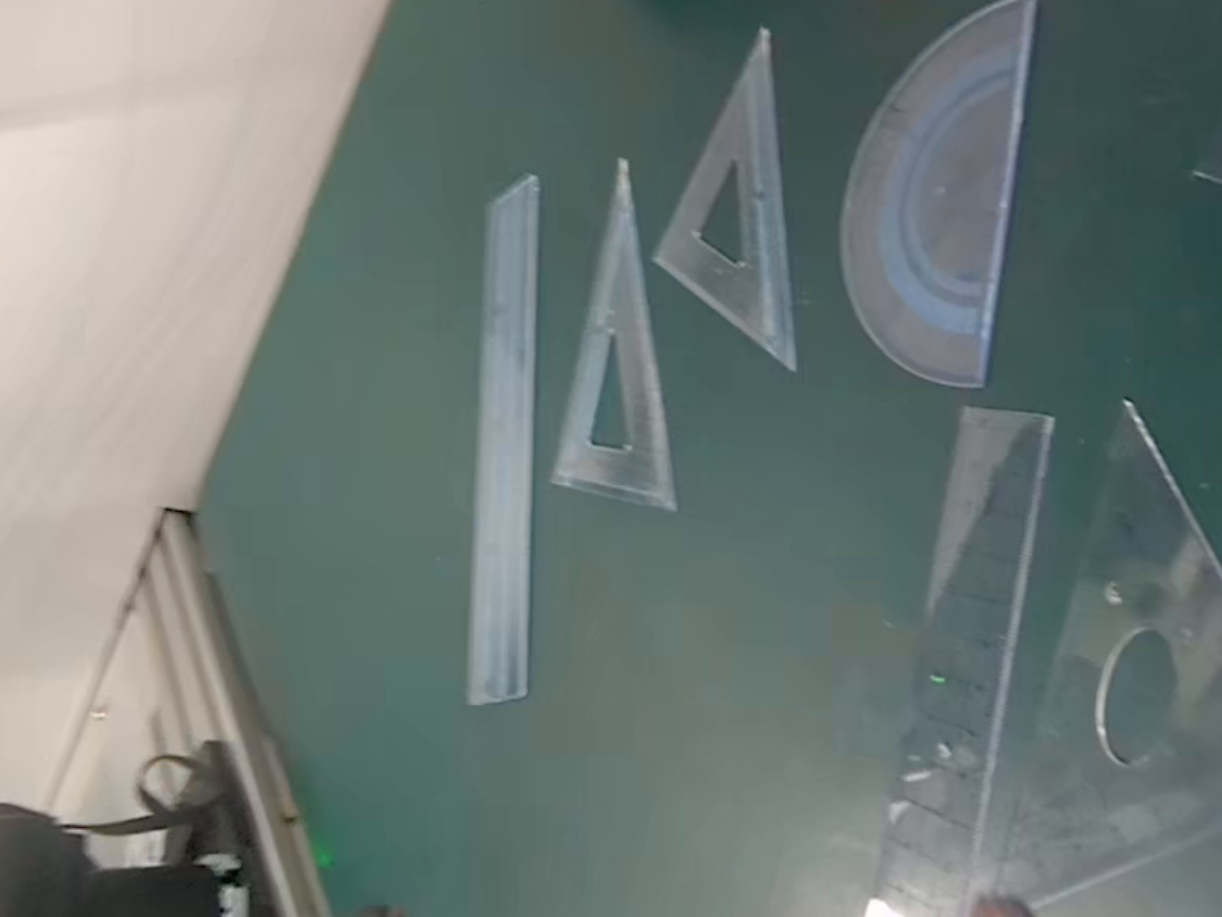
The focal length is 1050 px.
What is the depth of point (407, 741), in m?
0.433
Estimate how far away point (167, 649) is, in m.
0.637
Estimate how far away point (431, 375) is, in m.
0.495
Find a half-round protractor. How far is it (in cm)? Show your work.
Location: (930, 195)
Opposite edges: (904, 366), (954, 25)
Span in the image = √((954 − 904)² + (366 − 25)²) = 345 px
Actual span ≈ 9.7 cm
Distance from the camera = focal length × actual span / span in the image = 1050 × 9.7 / 345 = 29.5 cm
